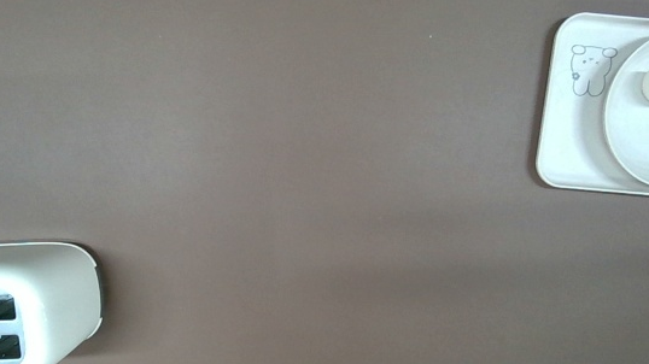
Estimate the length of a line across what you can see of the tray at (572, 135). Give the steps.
Physical size ≈ 22.2 cm
Edges: (597, 189), (613, 16)
Size in pixels = √((613 − 597)² + (189 − 16)²) = 174 px
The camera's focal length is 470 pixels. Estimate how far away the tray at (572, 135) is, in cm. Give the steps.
Distance = focal length × physical size / size in pixels = 470 × 22.2 / 174 = 60.0 cm
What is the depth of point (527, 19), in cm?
59.8
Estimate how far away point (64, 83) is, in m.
0.595
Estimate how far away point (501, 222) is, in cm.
63.0
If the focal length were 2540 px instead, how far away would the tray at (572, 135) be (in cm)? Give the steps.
Distance = focal length × physical size / size in pixels = 2540 × 22.2 / 174 = 324.1 cm
